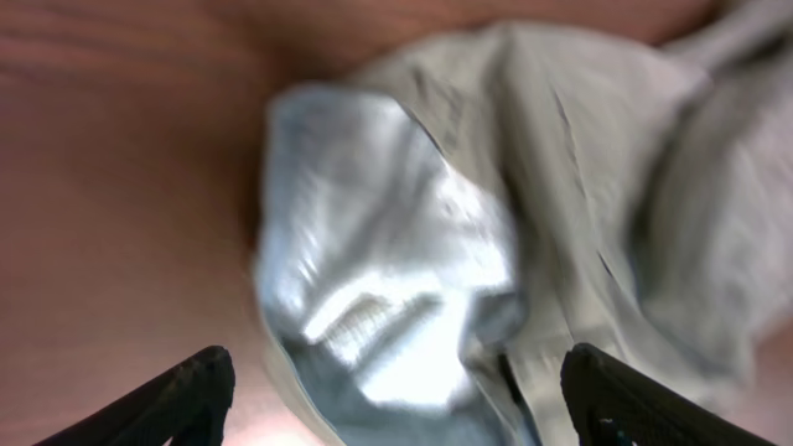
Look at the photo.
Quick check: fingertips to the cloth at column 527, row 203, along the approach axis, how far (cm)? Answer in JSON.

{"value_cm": 17.8}

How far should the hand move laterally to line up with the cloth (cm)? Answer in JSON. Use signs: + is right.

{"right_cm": 8.6}

